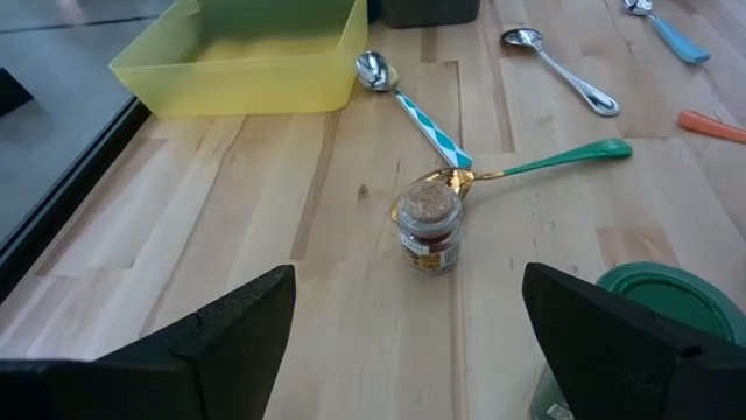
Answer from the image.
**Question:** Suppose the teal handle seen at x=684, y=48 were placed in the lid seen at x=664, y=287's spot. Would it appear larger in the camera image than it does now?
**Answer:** yes

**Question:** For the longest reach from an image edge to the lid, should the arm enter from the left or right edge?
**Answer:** left

